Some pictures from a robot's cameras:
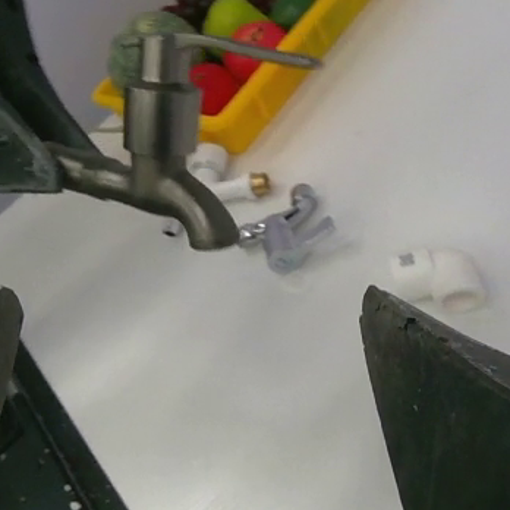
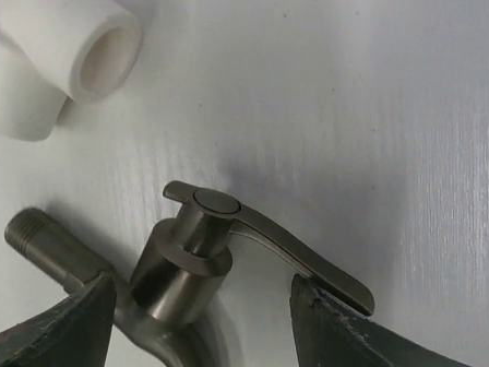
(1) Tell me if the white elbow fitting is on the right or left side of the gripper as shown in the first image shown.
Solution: right
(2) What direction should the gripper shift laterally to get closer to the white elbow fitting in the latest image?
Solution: left
